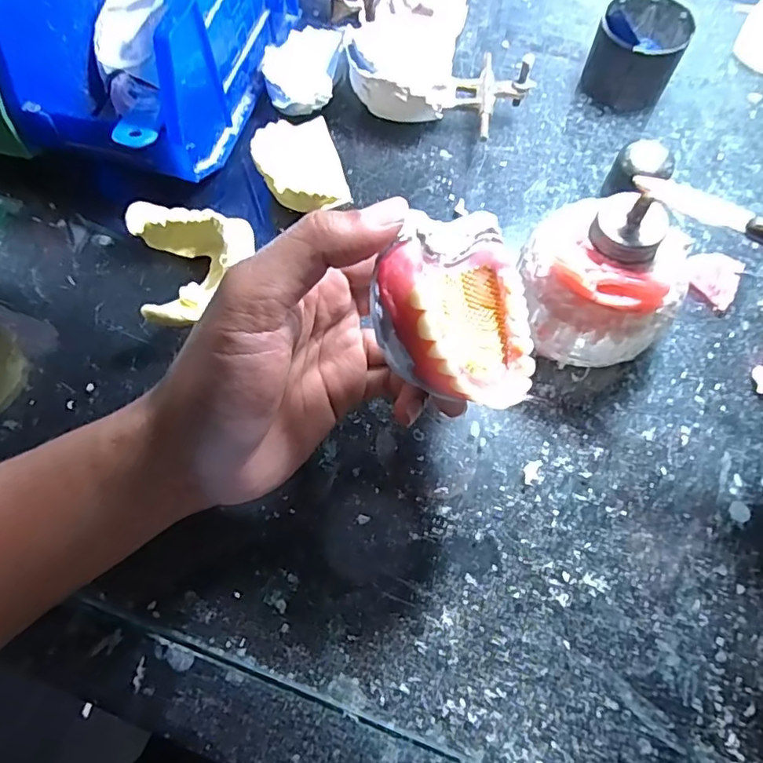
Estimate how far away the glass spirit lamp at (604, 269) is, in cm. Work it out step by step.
Edge pixels: (604, 197), (604, 367)
Real span ≈ 7.8 cm
Span in the image = 367 − 197 = 170 px
Focal length ≈ 550 px
Depth = focal length × real span / span in the image = 550 × 7.8 / 170 = 25.2 cm
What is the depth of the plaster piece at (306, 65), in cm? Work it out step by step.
Edge pixels: (307, 25), (307, 115)
Real span ≈ 5.4 cm
Span in the image = 115 − 25 = 90 px
Depth = focal length × real span / span in the image = 550 × 5.4 / 90 = 33.0 cm
